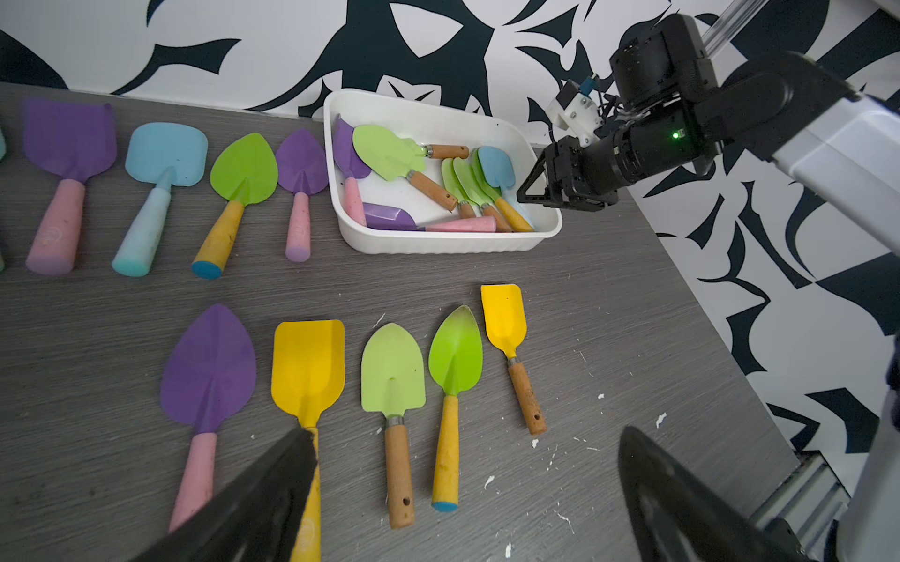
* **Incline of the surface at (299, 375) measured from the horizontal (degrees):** 11 degrees
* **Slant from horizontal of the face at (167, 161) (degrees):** 16 degrees
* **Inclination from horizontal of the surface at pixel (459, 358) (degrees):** 7 degrees
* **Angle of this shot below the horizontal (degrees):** 54 degrees
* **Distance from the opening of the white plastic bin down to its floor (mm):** 66 mm
